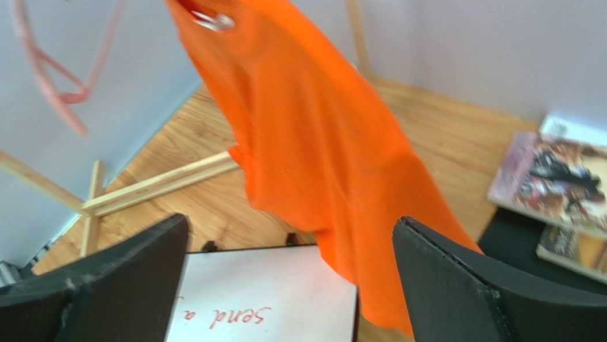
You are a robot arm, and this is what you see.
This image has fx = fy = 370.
[request] gap between jaw tips and the whiteboard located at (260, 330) (mm)? Roughly is fine. Number only.
[reply] 310
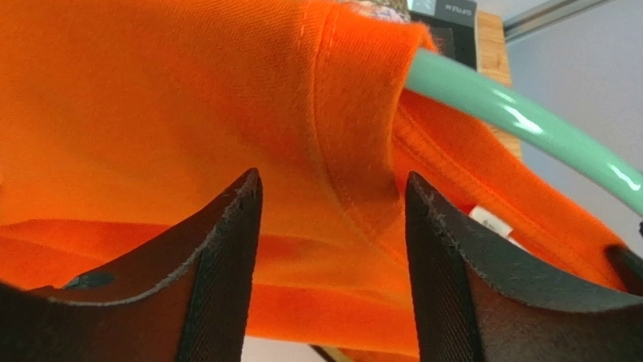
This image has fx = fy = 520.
[request] gap between jaw tips and the cloth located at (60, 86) (mm)? Roughly is fine. Number only.
[reply] 91
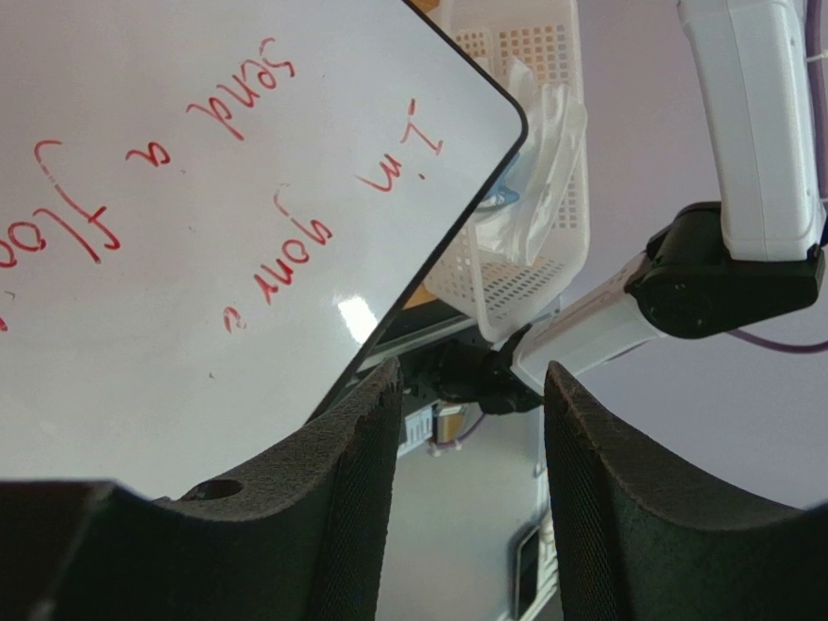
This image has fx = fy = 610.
[request] gap between jaw tips and the whiteboard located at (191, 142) (mm)? Roughly is fine. Number only.
[reply] 251
